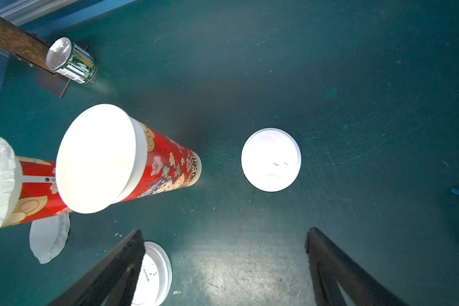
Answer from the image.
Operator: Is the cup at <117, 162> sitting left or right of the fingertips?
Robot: left
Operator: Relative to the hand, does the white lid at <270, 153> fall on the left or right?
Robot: right
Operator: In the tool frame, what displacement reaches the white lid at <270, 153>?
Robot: right by 7.5 cm; down by 4.1 cm; forward by 16.6 cm
